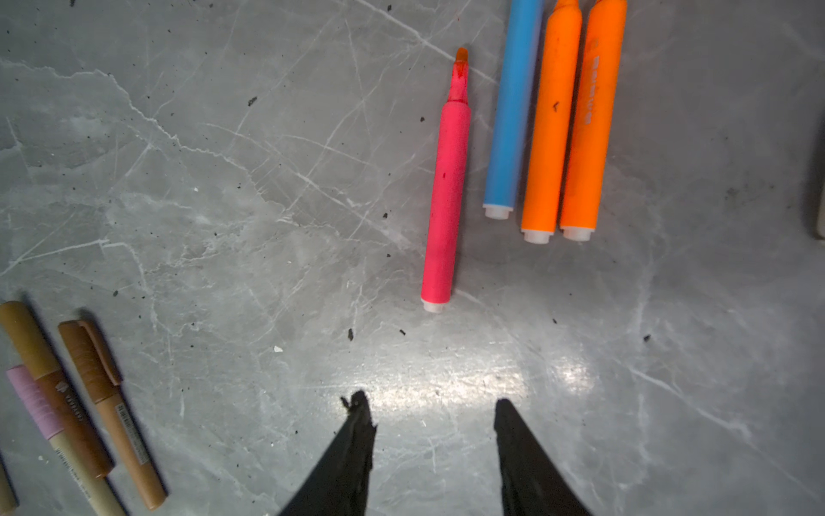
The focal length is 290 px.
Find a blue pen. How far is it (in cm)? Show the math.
Pixel: (505, 138)
Edges: (497, 106), (528, 110)
Size in pixels = sqrt((528 - 497)^2 + (110 - 106)^2) = 31 px
Physical size ≈ 1.4 cm
Depth = focal length * physical size / size in pixels = 290 * 1.4 / 31 = 13.1 cm
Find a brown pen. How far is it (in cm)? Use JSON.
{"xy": [87, 348], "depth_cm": 19.9}
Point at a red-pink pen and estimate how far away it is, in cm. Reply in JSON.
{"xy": [453, 133], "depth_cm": 13.9}
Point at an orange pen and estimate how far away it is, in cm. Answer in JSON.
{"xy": [603, 95], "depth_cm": 12.6}
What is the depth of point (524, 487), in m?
0.063
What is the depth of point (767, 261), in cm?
13.3
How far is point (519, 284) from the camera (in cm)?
15.3
